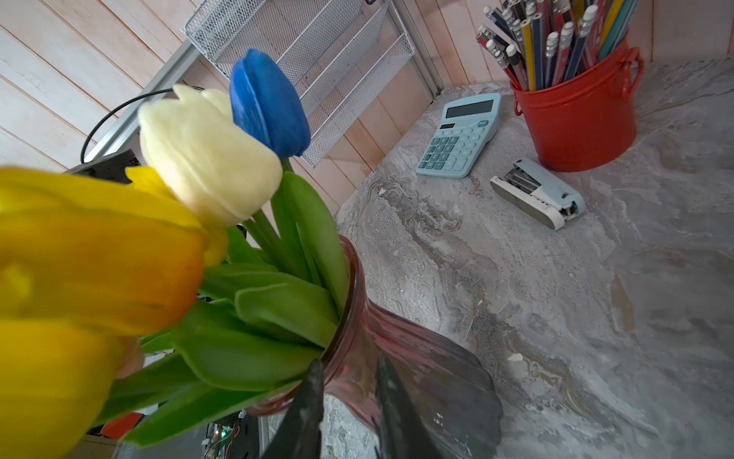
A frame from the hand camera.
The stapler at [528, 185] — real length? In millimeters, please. 94 mm
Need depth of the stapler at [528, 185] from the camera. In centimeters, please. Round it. 32 cm
